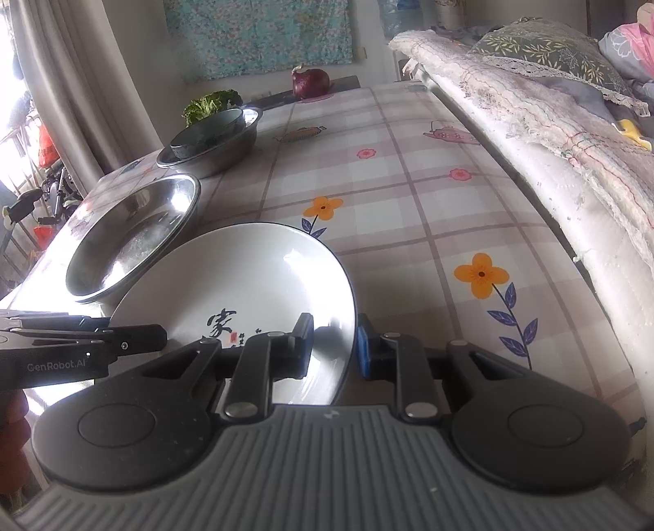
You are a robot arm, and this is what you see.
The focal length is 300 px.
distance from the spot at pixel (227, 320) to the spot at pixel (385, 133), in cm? About 28.6 centimeters apart.
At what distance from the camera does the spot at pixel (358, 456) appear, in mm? The camera is 43 millimeters from the spot at pixel (358, 456).
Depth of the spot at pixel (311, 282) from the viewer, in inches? Around 6.6 inches.
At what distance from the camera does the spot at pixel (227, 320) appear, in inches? About 7.1 inches.
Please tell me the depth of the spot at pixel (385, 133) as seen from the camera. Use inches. Close to 13.9 inches.
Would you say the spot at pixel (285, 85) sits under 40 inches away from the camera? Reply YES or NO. NO
